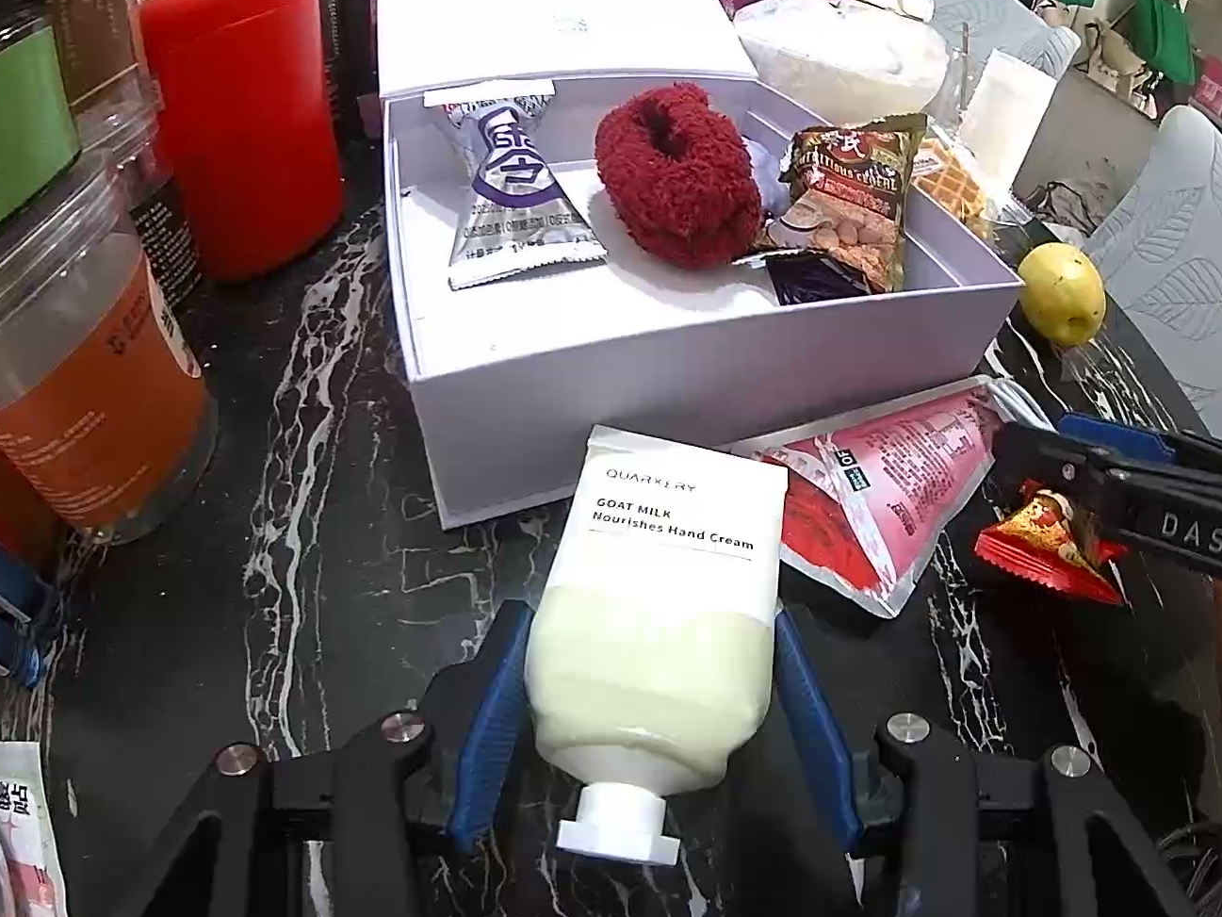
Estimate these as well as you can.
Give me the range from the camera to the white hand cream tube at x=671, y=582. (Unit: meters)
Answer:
The depth is 0.119 meters.
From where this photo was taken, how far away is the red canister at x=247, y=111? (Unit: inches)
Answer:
Somewhere near 6.5 inches.
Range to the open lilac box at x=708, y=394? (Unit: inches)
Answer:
Roughly 6.4 inches.
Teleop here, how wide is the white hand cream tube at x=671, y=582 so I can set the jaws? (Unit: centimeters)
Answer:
4.8 centimeters, roughly.
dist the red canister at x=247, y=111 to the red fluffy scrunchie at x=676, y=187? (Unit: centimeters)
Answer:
About 18.7 centimeters apart.
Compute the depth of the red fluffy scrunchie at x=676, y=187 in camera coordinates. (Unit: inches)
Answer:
The camera is 8.2 inches from the red fluffy scrunchie at x=676, y=187.
